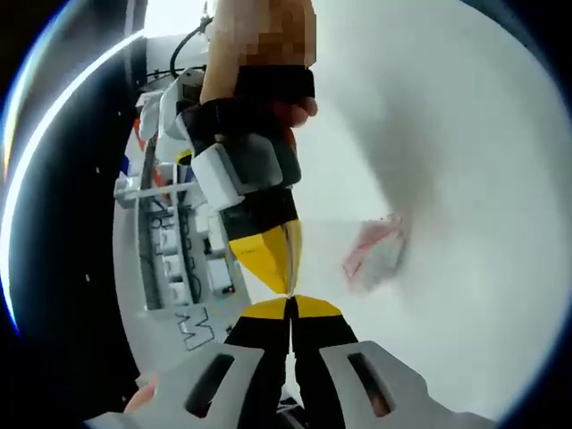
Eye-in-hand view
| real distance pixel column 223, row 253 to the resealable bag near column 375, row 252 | 254.5 cm |
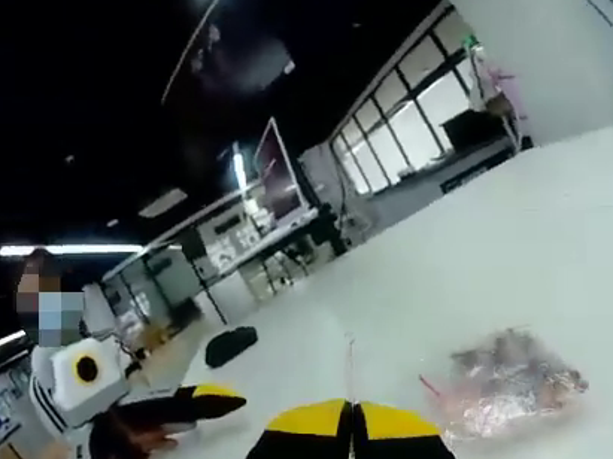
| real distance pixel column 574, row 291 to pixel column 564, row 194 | 28.7 cm |
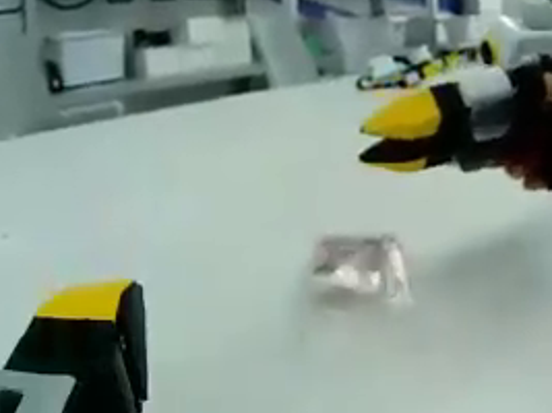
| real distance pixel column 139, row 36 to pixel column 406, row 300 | 270.2 cm |
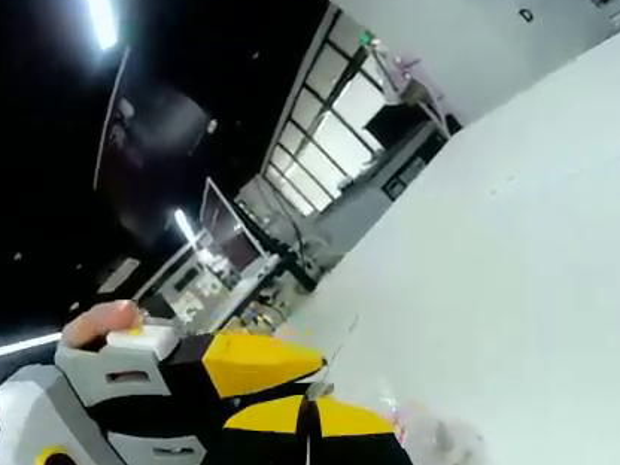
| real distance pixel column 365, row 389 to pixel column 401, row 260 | 27.2 cm |
